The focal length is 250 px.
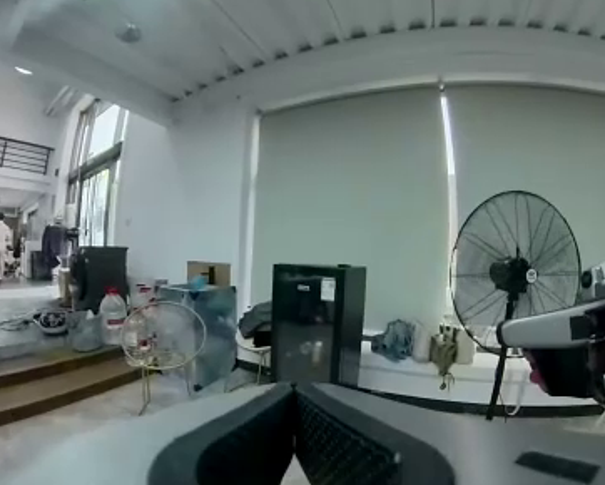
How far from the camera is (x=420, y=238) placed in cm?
191.5

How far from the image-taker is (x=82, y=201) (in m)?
4.579

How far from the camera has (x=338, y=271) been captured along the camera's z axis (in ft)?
3.698

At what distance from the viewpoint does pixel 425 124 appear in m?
1.938

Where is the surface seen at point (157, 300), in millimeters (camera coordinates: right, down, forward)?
(-1238, 488, 1929)

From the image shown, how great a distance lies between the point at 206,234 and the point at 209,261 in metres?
0.284

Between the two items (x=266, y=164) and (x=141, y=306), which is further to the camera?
(x=266, y=164)

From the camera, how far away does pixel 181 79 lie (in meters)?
2.333

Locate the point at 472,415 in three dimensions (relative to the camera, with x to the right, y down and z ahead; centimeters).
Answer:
(124.3, 122.2, 140.1)

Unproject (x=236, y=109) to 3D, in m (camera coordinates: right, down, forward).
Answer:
(-0.686, -1.425, 2.476)

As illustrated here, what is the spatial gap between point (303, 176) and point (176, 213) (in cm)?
154.3

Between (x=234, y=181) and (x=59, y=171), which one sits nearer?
(x=234, y=181)

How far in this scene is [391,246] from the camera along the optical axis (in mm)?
1998

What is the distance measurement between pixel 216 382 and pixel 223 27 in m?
3.014

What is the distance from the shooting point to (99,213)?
411.9 cm

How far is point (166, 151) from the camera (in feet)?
9.465

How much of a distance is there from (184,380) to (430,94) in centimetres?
321.8

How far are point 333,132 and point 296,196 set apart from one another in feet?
2.252

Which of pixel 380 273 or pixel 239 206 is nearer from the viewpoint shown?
pixel 380 273

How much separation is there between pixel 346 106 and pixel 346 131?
0.869ft

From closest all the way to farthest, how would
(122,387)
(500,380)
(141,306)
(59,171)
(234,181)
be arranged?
(500,380), (122,387), (141,306), (234,181), (59,171)

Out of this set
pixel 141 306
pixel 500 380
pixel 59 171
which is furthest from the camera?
pixel 59 171

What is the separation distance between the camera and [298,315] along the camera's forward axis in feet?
3.983
